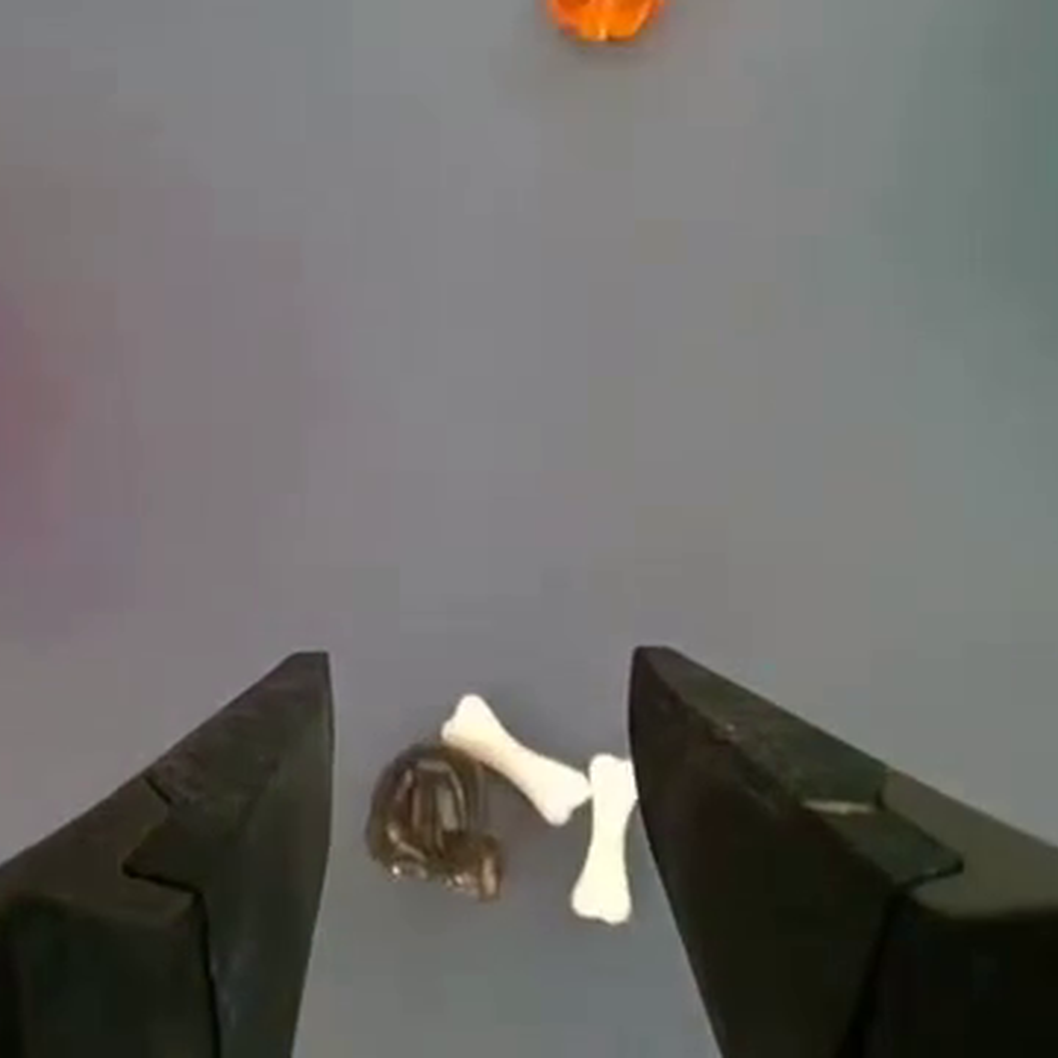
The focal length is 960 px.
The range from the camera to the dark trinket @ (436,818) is 15 cm.
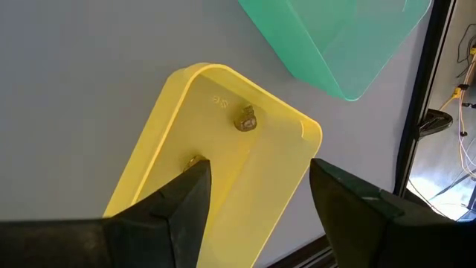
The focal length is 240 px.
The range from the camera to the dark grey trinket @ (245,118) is 22 cm.
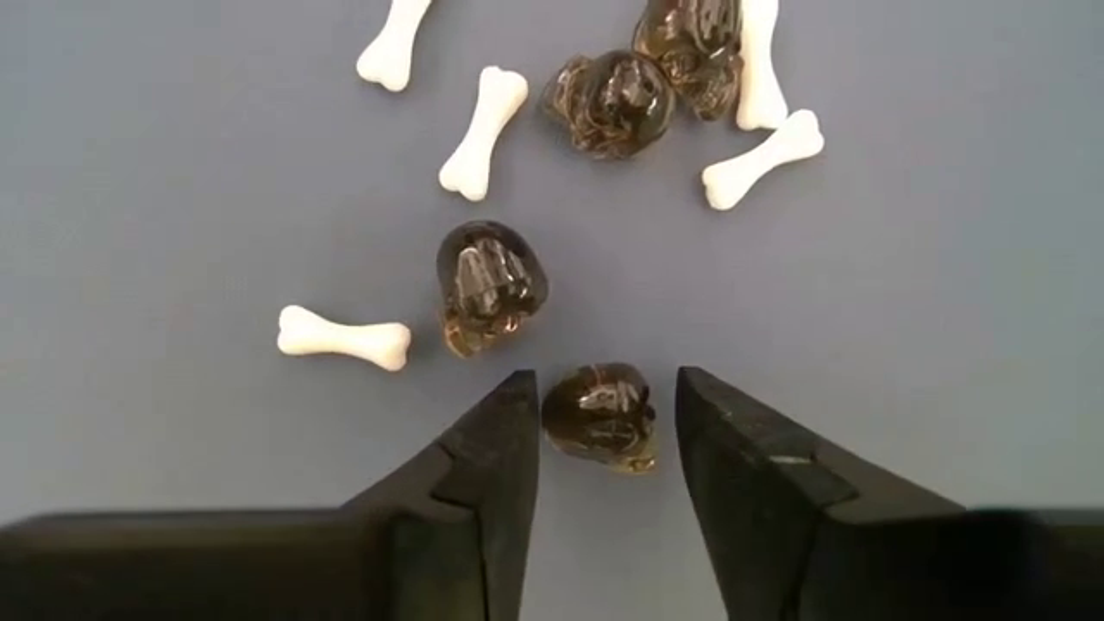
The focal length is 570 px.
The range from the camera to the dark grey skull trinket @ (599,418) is 10 cm.
